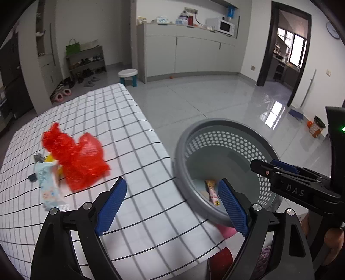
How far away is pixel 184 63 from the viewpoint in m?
1.637

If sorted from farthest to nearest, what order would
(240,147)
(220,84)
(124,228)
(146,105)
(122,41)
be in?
(122,41) → (220,84) → (146,105) → (240,147) → (124,228)

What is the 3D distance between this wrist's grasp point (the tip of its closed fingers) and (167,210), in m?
0.092

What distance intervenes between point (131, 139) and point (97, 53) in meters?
2.841

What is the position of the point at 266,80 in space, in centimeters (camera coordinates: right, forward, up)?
(251.7, 257.1, 169.8)

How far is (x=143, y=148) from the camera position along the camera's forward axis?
27.6cm

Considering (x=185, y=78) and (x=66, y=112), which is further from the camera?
(x=185, y=78)

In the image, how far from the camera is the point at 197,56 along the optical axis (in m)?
1.624

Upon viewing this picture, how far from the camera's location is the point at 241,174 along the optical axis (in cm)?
37.7

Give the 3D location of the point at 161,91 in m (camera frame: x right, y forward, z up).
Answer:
(-0.129, 1.455, 0.620)

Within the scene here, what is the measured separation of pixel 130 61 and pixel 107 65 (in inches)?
20.50

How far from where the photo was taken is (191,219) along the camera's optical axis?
18.0 cm

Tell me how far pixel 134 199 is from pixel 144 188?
0.091ft

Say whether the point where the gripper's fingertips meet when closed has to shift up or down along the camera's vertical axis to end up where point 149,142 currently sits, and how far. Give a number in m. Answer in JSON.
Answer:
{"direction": "up", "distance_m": 0.038}

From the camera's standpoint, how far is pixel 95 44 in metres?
1.661

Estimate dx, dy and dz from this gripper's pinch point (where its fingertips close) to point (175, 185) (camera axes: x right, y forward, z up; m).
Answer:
(0.005, 0.092, -0.036)

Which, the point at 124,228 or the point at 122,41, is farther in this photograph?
the point at 122,41

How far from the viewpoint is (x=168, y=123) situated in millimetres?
1054

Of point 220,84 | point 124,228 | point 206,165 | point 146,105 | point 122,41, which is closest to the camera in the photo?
point 124,228

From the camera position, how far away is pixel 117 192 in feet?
0.299

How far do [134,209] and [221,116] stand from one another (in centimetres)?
115.4

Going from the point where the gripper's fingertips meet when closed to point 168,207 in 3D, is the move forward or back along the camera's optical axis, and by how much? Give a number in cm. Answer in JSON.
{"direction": "forward", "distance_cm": 6.3}

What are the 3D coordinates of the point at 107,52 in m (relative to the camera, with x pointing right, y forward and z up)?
(-1.396, 2.063, 1.956)

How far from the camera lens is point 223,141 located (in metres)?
0.369

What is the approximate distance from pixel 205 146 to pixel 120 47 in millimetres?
3005

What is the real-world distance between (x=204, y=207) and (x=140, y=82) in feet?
5.869

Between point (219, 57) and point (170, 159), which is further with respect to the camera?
point (219, 57)
